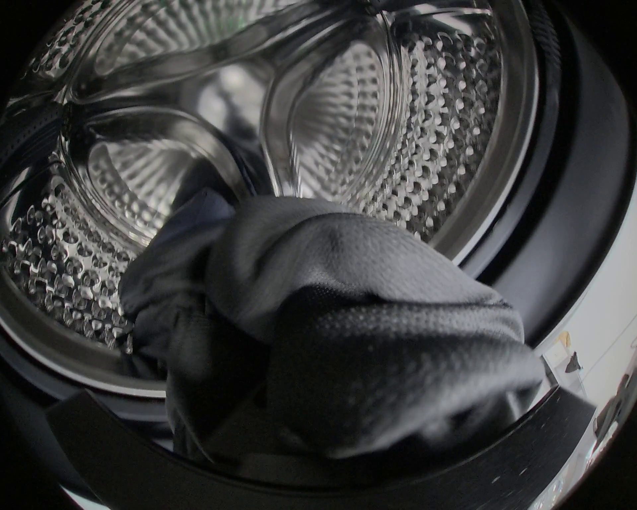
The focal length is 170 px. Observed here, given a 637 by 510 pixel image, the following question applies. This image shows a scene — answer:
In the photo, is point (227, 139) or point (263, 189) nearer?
point (227, 139)

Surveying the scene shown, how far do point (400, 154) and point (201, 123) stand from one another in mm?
274

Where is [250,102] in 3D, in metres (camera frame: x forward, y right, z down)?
(0.135, -0.069, -0.158)

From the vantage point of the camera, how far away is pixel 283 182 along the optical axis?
0.23 metres

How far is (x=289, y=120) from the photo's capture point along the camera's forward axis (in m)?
0.17

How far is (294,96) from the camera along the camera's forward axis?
5.98 inches

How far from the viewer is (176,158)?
15.2 centimetres

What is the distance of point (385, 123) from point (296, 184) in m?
0.19

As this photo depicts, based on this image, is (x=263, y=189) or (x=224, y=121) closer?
(x=224, y=121)

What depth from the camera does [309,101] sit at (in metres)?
0.17

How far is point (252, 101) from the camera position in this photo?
0.441 feet

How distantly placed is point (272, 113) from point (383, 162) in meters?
0.20

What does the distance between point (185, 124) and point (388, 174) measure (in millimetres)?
287

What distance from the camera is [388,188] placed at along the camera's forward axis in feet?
0.84

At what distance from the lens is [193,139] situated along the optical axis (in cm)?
14.2

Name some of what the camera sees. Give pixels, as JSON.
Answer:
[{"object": "steel drum", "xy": [345, 112]}, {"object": "garment", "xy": [372, 331]}]

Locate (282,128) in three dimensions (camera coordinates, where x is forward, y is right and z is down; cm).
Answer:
(17.3, -4.1, -14.9)
